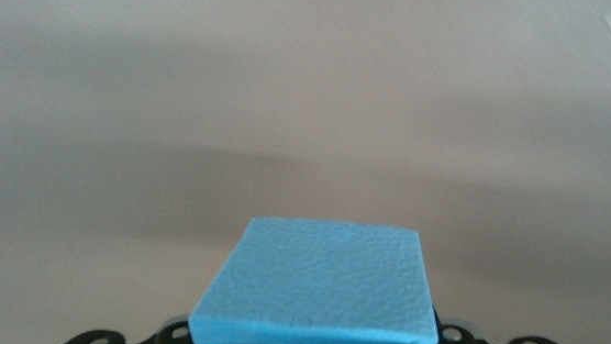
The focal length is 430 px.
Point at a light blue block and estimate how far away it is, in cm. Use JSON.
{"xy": [328, 293], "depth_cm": 11.2}
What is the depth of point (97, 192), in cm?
30.0
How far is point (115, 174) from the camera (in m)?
0.30
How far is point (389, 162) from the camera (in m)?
0.29
